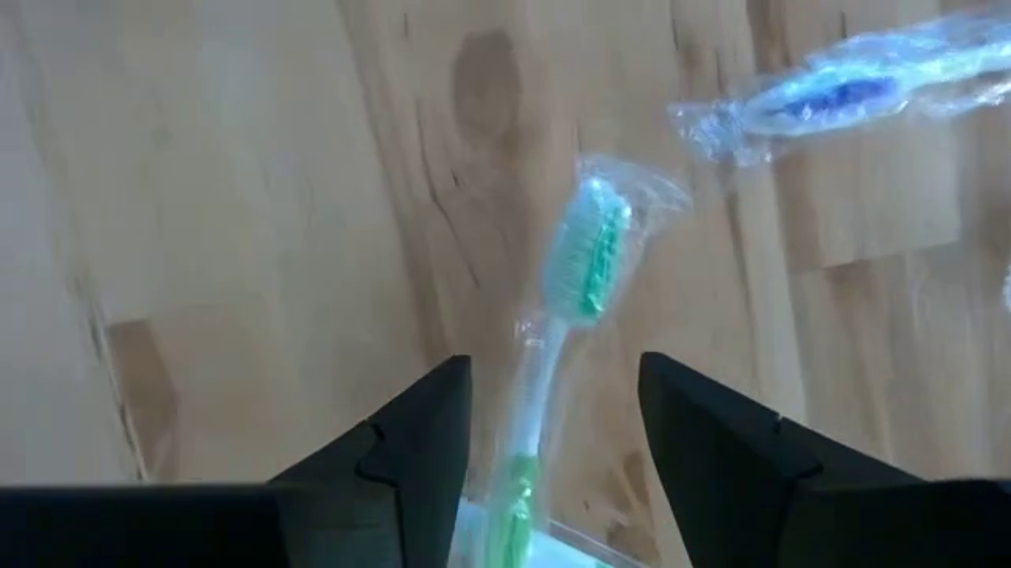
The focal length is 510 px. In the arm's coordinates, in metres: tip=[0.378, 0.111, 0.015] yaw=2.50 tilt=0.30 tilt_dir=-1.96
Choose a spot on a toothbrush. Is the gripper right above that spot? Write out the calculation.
Toothbrush: pixel (580, 278)
Going straight down, the gripper lands at: (564, 354)
Offset right in the picture ≈ 0.003 m
Offset up in the picture ≈ 0.019 m
Picture right, in the arm's axes = (cos(yaw), sin(yaw)) = (cos(2.50), sin(2.50)) = (-0.801, 0.598)
Picture up, in the arm's axes = (-sin(yaw), cos(yaw)) = (-0.598, -0.801)
Move = offset right × picture right + offset up × picture up = 0.003 × (-0.801, 0.598) + 0.019 × (-0.598, -0.801) = (-0.014, -0.013) m
Target = tip + move = (0.378, 0.111) + (-0.014, -0.013) = (0.364, 0.098) m
Length of the move = √((-0.014)² + (-0.013)²) = 0.019 m
Lined up (within 0.02 m)? 0.019 < 0.02, so yes
